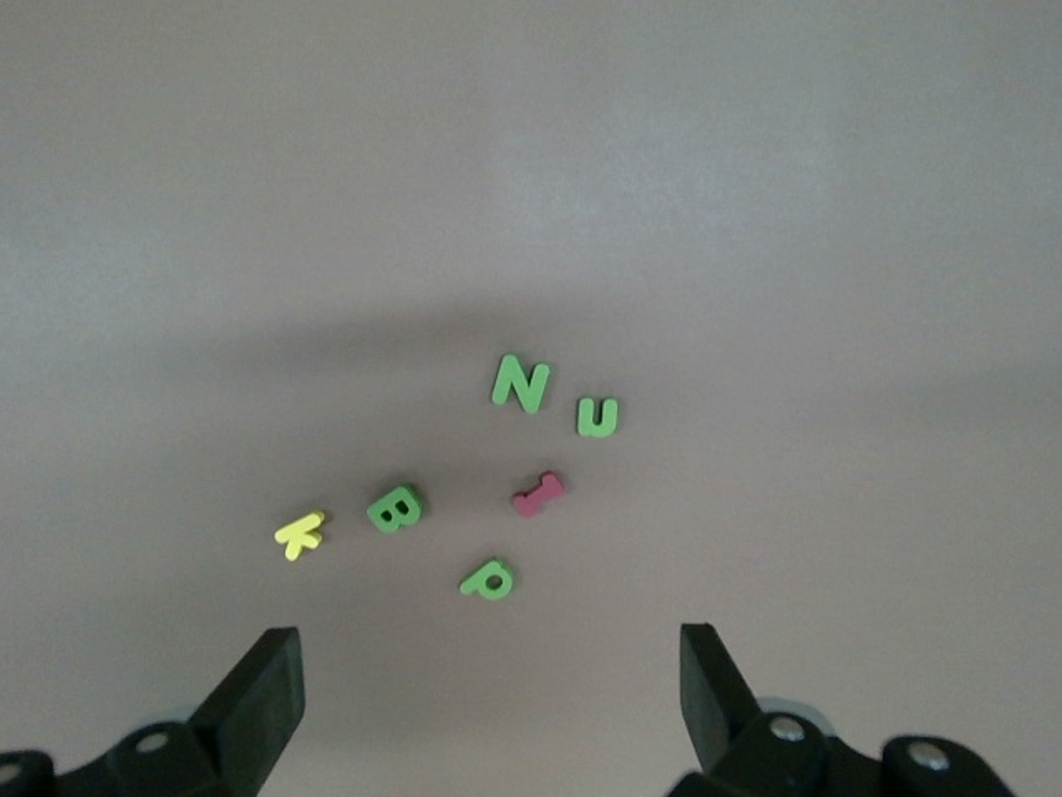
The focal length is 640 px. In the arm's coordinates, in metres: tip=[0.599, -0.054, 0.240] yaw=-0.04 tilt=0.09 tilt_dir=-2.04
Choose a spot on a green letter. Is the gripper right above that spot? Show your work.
Green letter: pixel (510, 381)
Going straight down, the gripper lands at: (528, 418)
Offset right in the image ≈ -0.010 m
Offset up in the image ≈ 0.026 m
Image right, in the arm's axes = (cos(yaw), sin(yaw)) = (cos(-0.04), sin(-0.04)) = (0.999, -0.040)
Image up, in the arm's axes = (-sin(yaw), cos(yaw)) = (0.040, 0.999)
Move = offset right · image right + offset up · image up = -0.010 · (0.999, -0.040) + 0.026 · (0.040, 0.999) = (-0.009, 0.026) m
Goal = tip + move = (0.599, -0.054) + (-0.009, 0.026) = (0.590, -0.028) m
Distance to move = √((-0.009)² + 0.026²) = 0.028 m
Lined up (within 0.02 m)? 0.028 ≥ 0.02, so no
